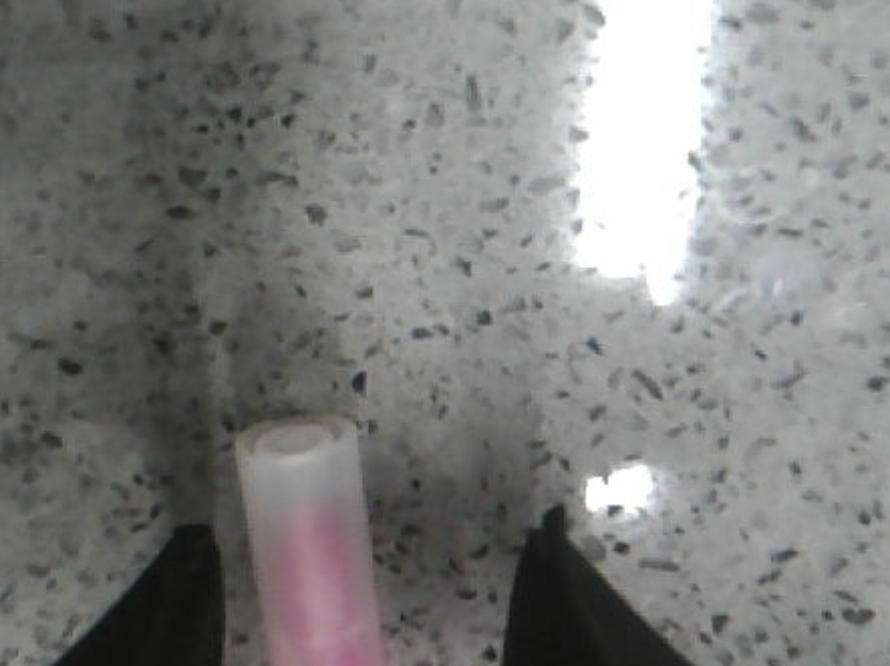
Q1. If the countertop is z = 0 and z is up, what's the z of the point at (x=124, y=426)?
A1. 0.0 cm

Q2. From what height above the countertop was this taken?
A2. 12.1 cm

